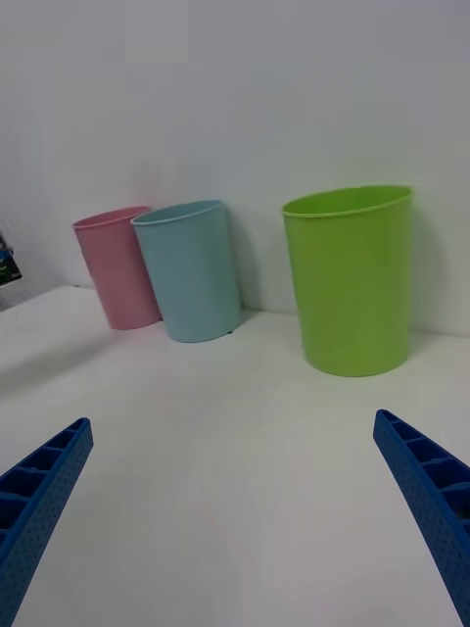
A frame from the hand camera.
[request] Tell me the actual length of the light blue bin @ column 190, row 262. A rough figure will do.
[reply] About 25 cm.
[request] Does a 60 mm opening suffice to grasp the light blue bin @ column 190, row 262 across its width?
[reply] No.
